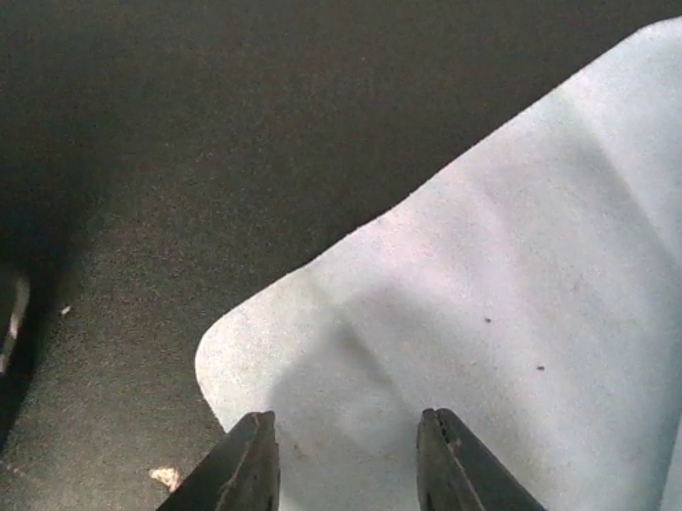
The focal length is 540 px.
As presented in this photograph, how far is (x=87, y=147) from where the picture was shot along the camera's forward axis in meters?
0.100

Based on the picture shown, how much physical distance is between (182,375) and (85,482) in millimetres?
28

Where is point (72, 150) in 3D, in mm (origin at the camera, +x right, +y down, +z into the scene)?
(-51, -20, 100)

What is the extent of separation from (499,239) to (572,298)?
0.017 metres

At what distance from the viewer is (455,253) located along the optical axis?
0.097 meters

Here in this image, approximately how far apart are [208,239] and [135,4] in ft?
0.152

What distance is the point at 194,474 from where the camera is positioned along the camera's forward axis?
0.068 m

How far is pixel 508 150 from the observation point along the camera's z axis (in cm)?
9.6

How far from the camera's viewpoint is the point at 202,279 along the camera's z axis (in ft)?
0.327

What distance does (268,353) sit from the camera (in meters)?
0.099

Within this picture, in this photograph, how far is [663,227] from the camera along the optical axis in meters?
0.094

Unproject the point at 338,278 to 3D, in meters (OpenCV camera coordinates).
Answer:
(0.000, 0.004, 0.098)

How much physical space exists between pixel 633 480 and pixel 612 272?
0.124 feet

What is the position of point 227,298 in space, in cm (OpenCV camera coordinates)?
(-2.1, 0.8, 10.0)

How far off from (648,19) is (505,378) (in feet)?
0.226

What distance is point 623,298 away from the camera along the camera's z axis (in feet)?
0.312

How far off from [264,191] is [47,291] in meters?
0.046

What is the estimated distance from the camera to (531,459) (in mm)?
97
